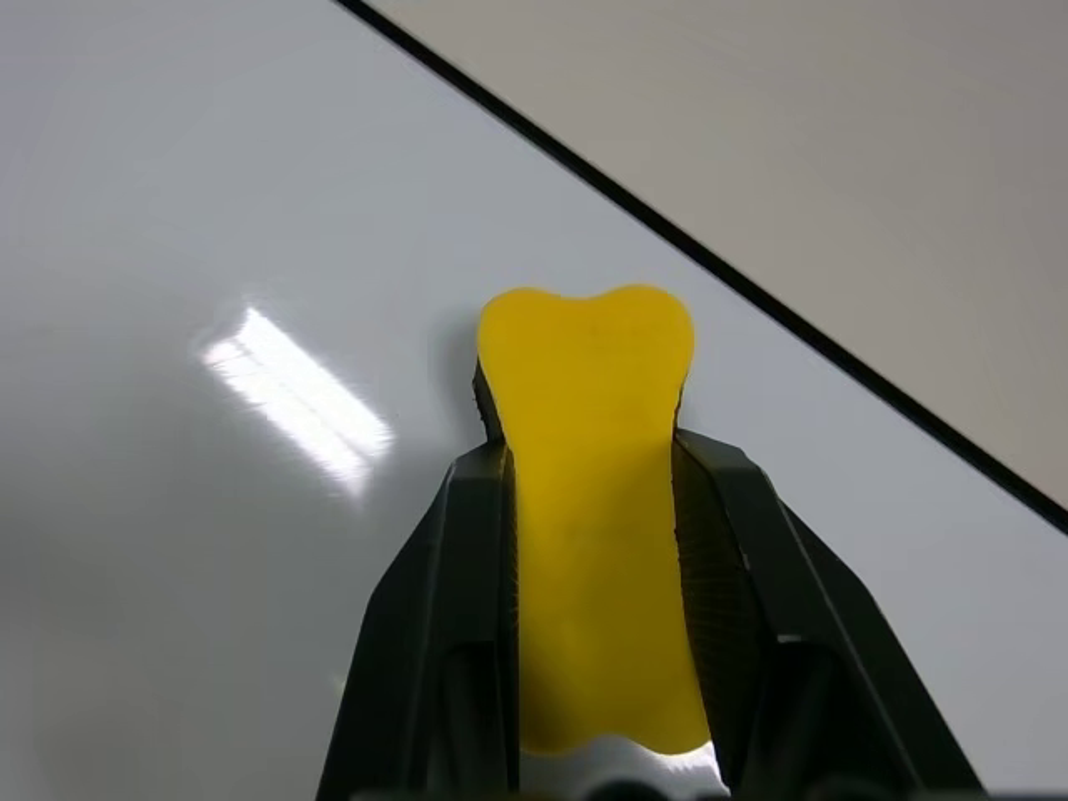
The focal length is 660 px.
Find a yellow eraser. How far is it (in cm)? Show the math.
Location: (584, 374)
Endpoints: (584, 298), (600, 733)
Span in the image = √((600 - 584)² + (733 - 298)²) = 435 px
True span ≈ 6.1 cm
Distance = focal length × true span / span in the image = 660 × 6.1 / 435 = 9.3 cm
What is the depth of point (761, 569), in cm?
6.7
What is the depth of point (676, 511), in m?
0.091
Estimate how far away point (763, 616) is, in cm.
6.3
